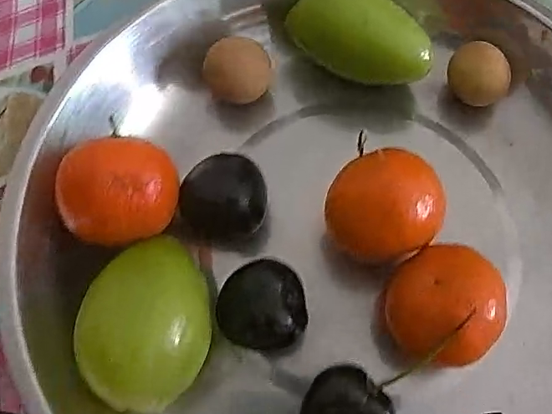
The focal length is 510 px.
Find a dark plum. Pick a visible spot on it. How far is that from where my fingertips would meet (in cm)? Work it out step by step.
Where the fingertips would meet: at (248, 411), depth ≈ 12.9 cm
Dark plum: at (263, 304), depth ≈ 14.2 cm
Forward = object depth − fingertip depth = 14.2 − 12.9 = 1.3 cm
Right of the fingertips ≈ 0.4 cm
Down from the fingertips ≈ -2.7 cm
Total distance = √(forward² + right² + down²) = √(1.3² + 0.4² + (-2.7)²) = 3.0 cm
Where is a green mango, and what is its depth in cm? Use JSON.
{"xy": [351, 29], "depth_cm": 16.2}
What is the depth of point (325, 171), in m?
0.178
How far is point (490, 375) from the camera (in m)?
0.151
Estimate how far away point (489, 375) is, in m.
0.151
